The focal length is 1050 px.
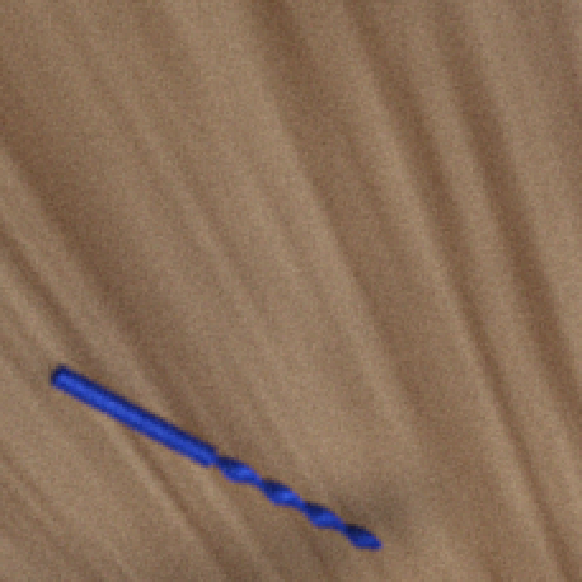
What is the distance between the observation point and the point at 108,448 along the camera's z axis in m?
0.144

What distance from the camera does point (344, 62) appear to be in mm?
108

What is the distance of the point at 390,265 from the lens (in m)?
0.126

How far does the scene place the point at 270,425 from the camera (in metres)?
0.143
